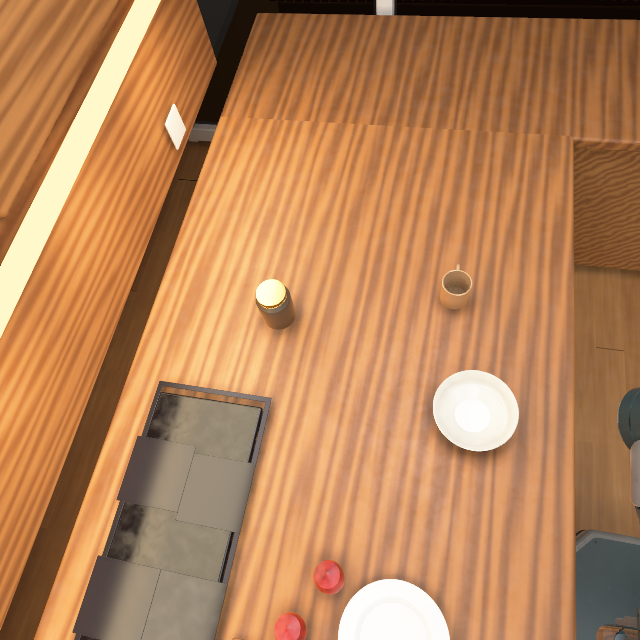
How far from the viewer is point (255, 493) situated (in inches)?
57.52

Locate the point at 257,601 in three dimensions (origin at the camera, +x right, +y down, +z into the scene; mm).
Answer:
(-155, 700, 1346)

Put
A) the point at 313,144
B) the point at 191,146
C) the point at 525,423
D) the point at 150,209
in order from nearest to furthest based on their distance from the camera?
1. the point at 525,423
2. the point at 150,209
3. the point at 313,144
4. the point at 191,146

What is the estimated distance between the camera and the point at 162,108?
1.81 meters

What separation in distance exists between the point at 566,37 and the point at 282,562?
2.11 meters

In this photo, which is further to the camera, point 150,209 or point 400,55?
point 400,55

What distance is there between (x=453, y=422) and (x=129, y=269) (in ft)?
3.61

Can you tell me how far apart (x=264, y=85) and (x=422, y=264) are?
102.9 centimetres

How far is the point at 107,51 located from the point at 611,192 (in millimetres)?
1856

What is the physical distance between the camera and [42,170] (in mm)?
1301

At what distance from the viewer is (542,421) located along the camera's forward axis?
1.46 m

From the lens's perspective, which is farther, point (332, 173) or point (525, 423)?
point (332, 173)

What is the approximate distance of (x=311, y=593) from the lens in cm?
134.0

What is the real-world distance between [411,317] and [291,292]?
1.265 ft

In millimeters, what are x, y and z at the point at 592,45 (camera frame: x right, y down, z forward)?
(1028, -1035, 2040)

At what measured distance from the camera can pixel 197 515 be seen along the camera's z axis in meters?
1.43

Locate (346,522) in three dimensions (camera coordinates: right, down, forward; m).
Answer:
(0.069, 0.525, 1.403)

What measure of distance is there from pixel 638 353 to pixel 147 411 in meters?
2.10

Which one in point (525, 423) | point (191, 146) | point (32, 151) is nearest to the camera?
point (32, 151)

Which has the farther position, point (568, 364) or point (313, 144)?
point (313, 144)

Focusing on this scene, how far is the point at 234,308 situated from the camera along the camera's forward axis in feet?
5.64

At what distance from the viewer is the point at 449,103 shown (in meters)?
2.00

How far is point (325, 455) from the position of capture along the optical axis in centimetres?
148.4
